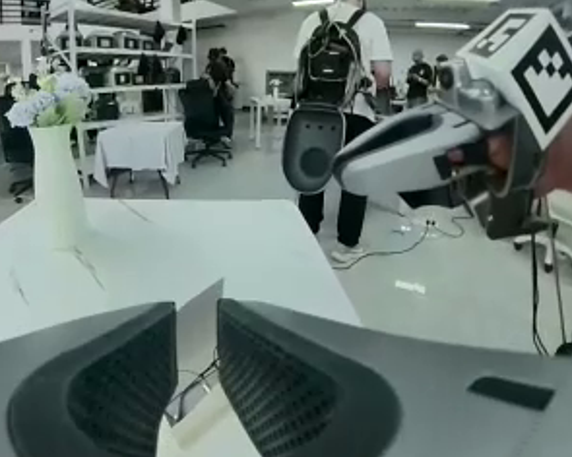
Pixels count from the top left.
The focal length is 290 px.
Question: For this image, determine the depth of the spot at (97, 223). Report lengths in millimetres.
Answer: 545 millimetres.

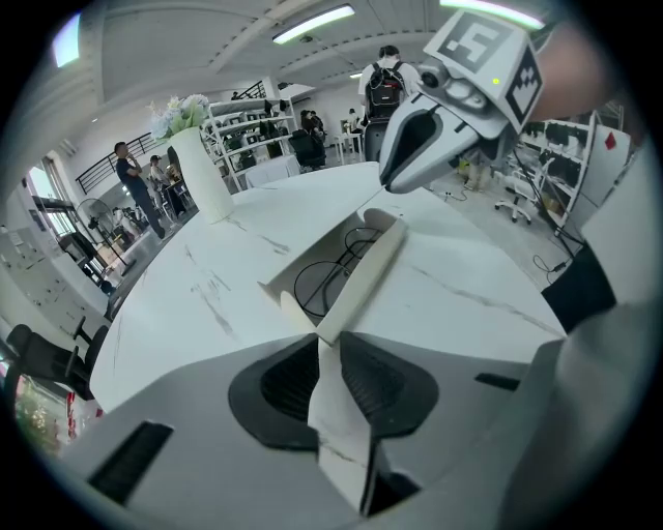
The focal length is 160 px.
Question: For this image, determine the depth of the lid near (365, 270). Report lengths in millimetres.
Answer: 145 millimetres.

